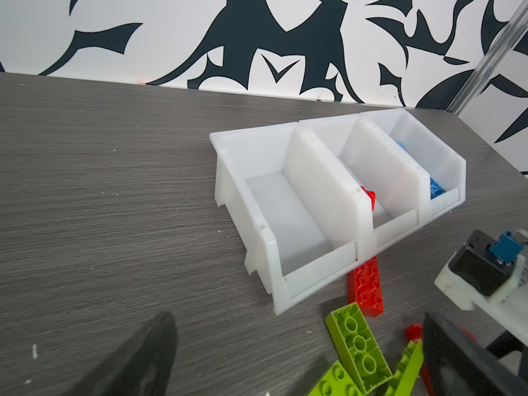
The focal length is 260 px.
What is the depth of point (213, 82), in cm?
52.1
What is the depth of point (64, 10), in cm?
38.2
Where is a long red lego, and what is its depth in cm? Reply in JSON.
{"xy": [367, 286], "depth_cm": 28.4}
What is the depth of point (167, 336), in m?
0.093
